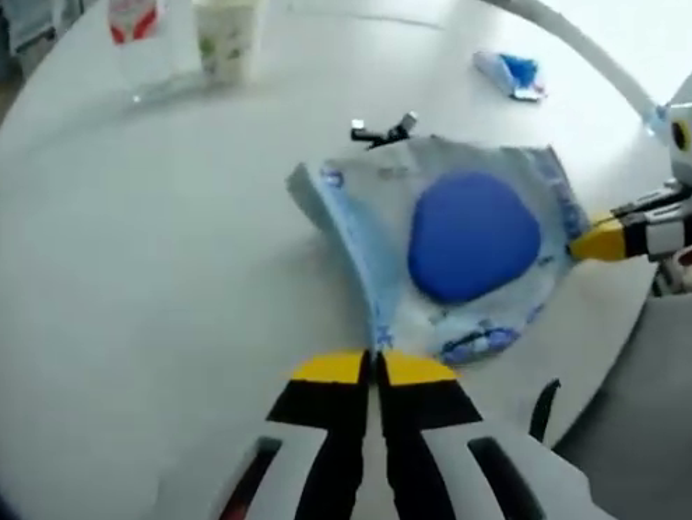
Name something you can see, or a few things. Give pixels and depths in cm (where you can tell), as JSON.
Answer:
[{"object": "white round table", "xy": [105, 262]}, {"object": "black binder clip", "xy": [390, 136]}, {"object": "soft wipes pack", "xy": [470, 246], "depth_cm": 15.8}, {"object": "paper cup", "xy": [228, 28], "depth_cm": 16.3}, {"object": "red label", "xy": [136, 2]}]

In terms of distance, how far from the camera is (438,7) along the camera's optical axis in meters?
0.51

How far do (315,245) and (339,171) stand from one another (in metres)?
0.05

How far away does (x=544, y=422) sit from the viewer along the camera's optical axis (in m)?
0.14

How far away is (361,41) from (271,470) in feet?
1.35

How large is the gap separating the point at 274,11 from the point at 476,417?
1.616 ft

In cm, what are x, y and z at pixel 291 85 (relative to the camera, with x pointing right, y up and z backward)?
(-5.2, 15.4, -23.1)

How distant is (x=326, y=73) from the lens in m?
0.25

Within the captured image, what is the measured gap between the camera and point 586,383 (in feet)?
0.52

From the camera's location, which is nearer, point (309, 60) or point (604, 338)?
point (604, 338)

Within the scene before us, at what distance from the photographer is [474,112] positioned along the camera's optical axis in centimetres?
27.8

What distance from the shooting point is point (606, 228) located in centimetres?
14.9

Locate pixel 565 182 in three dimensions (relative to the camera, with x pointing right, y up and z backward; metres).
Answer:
(0.176, 0.058, -0.185)

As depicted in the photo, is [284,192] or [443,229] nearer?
[443,229]

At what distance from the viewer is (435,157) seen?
0.16 meters

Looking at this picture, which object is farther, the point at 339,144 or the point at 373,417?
the point at 339,144

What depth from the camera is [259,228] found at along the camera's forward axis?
167mm

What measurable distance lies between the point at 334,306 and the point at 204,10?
23.0 centimetres
